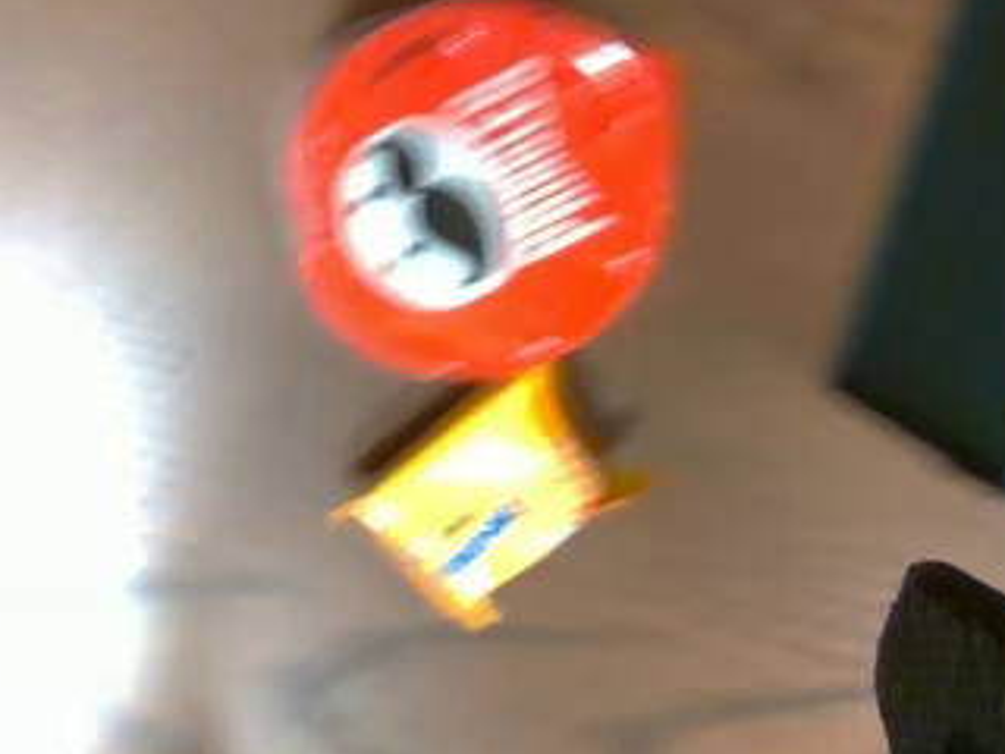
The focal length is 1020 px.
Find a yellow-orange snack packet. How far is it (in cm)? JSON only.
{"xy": [500, 485], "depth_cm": 28.2}
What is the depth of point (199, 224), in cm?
28.2
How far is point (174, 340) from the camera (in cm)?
28.7
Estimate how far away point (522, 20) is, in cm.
18.3
